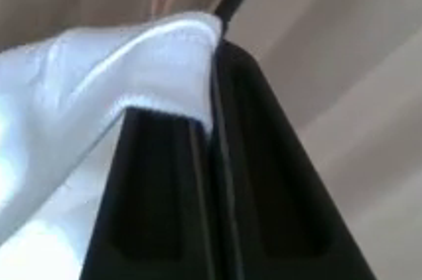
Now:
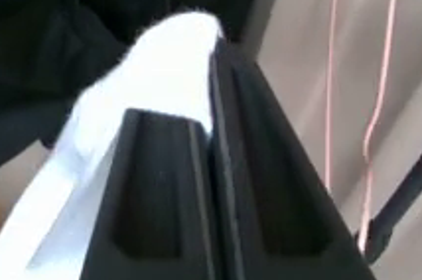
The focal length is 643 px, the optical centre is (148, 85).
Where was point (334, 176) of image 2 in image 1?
[190, 2]
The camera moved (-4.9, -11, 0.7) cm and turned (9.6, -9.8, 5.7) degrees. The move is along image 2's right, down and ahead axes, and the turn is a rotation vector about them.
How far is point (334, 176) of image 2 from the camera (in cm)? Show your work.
In image 1: (190, 2)
Lens distortion: small
With the camera's turn undone = (190, 2) rotated by (-9.6, 9.8, -5.7) degrees = (299, 100)
Parallax in y = 100 − 176 = -76 px
Pixels from centre = 100 − 85 = 15 px
Depth = (focal length × move down − pixels from centre × move ahead) / parallax = (643 × (-11) − 15 × 0.7) / (-76) = (-7073 − 10.5) / (-76) = -7083.5 / (-76) = 93.2 cm
